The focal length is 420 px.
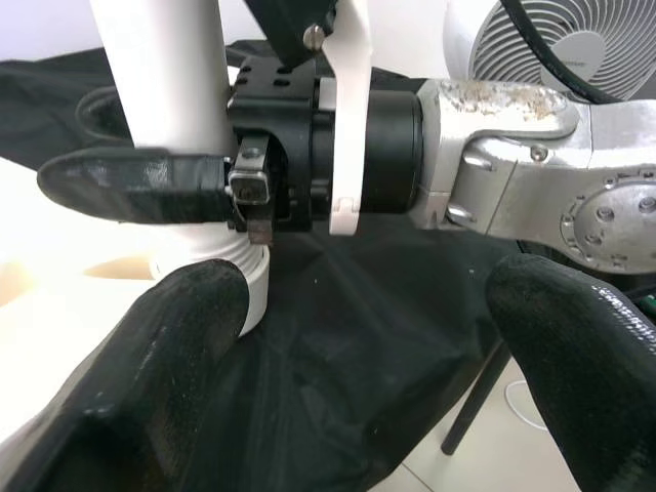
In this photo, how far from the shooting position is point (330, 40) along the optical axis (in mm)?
96

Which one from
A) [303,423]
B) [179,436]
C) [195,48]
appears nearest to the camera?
[179,436]

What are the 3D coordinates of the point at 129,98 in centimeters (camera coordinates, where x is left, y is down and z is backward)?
(5.8, -4.3, -11.9)

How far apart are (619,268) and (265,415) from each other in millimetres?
146

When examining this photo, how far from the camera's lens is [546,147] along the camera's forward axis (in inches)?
4.94

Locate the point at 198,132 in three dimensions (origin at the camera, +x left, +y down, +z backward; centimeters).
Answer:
(3.8, -3.3, -12.0)

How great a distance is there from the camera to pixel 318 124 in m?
0.12

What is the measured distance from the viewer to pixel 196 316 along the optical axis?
7.4 cm

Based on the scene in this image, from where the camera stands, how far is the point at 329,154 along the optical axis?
0.397 feet

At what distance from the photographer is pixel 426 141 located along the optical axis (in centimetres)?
12.9

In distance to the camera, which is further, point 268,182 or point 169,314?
point 268,182

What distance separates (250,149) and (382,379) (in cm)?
12.7

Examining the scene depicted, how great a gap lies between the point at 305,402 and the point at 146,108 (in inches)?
5.15

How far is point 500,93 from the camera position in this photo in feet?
0.42

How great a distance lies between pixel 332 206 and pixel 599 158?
0.08m

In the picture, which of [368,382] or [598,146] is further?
[368,382]

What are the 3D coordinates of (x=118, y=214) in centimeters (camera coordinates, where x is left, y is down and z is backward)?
(6.3, -0.9, -12.2)

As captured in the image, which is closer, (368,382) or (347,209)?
(347,209)

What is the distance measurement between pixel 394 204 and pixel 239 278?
65 mm

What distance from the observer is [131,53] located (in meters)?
0.11

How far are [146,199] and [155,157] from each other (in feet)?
0.04

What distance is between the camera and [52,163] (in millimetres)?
120

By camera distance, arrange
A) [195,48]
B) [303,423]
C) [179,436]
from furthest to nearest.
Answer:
1. [303,423]
2. [195,48]
3. [179,436]
